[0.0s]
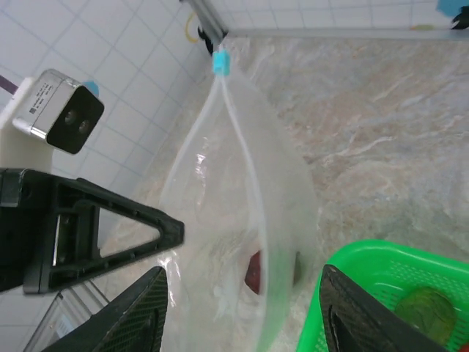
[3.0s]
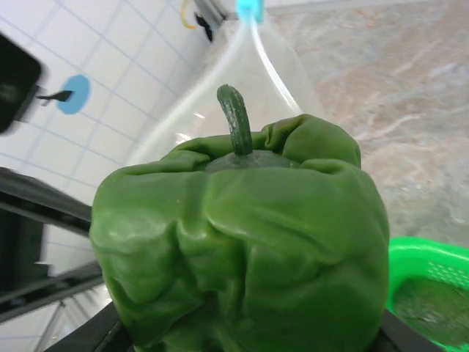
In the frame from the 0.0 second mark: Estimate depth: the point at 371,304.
66 mm
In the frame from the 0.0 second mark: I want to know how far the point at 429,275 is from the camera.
310 mm
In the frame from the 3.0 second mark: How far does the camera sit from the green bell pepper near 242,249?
59 mm
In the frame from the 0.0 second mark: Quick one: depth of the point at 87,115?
187 mm
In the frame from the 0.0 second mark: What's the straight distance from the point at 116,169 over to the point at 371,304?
731 mm
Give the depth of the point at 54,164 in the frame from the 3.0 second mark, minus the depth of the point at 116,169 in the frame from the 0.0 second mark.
-144 mm
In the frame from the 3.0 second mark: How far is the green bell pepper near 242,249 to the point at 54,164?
633 mm
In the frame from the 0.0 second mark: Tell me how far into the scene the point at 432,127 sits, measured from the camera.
433 mm
